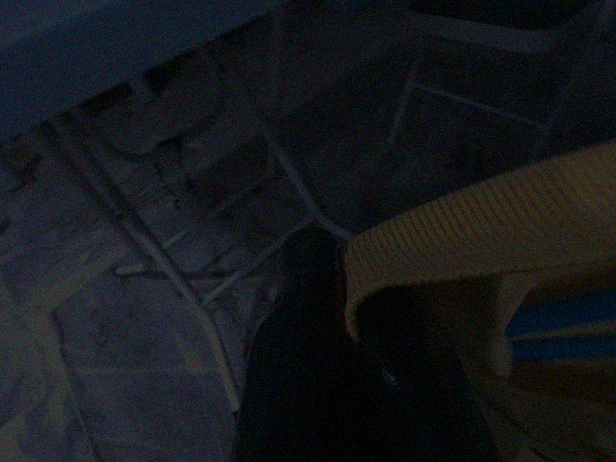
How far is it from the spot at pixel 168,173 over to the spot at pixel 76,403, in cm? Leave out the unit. 71.7
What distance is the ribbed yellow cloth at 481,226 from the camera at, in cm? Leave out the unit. 6.1
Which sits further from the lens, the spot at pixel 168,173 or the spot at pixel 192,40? spot at pixel 168,173
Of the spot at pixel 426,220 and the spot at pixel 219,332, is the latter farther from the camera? yes
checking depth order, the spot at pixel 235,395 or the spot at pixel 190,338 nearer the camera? spot at pixel 235,395
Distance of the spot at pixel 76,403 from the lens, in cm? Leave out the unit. 82.1
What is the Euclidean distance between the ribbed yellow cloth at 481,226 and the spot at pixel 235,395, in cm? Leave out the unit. 76.3
